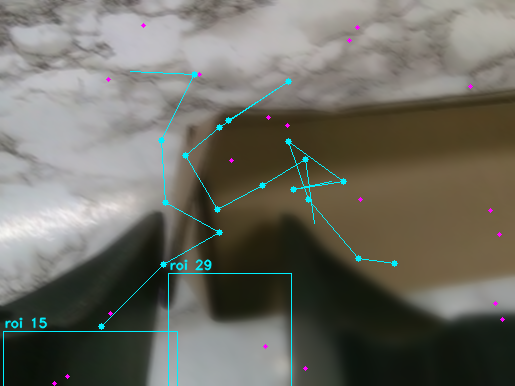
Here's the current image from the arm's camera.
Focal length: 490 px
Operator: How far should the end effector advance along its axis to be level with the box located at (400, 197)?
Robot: 1.4 centimeters
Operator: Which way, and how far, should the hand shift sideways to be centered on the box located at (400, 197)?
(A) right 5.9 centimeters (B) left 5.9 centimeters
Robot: A
